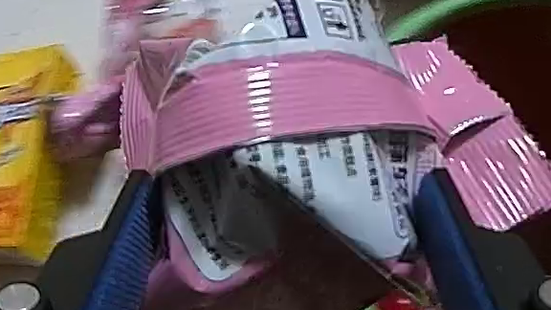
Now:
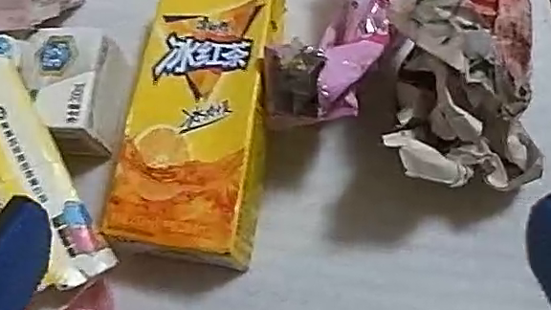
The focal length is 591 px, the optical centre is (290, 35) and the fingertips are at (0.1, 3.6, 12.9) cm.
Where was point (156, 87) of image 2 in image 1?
out of view
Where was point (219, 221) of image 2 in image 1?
[13, 225]
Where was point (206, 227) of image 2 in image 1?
[5, 230]
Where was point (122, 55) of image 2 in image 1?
out of view
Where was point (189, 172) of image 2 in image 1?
out of view
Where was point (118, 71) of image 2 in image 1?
out of view
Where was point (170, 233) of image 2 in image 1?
out of view
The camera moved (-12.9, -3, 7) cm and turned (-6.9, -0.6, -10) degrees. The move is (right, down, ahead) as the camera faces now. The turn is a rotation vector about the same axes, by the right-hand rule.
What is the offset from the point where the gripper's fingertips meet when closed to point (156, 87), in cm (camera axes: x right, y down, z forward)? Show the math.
Same point in image 1: out of view, so can't triangulate
Depth by eye ≈ 24.9 cm
Right of the camera ≈ -5.8 cm
Down from the camera ≈ 2.2 cm
From the fingertips = (right, down, depth) - fingertips = (-5.8, 2.2, 24.9) - (0.1, 3.6, 12.9) = (-5.9, -1.4, 12.0) cm
Between the fingers? no
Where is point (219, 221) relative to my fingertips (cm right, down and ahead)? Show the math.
Same point in image 1: (13, 225)
Lens distortion: too large to triangulate
Depth by eye ≈ 21.6 cm
Right of the camera ≈ -2.7 cm
Down from the camera ≈ 7.1 cm
From the fingertips = (right, down, depth) - fingertips = (-2.7, 7.1, 21.6) - (0.1, 3.6, 12.9) = (-2.8, 3.5, 8.7) cm
Between the fingers? no
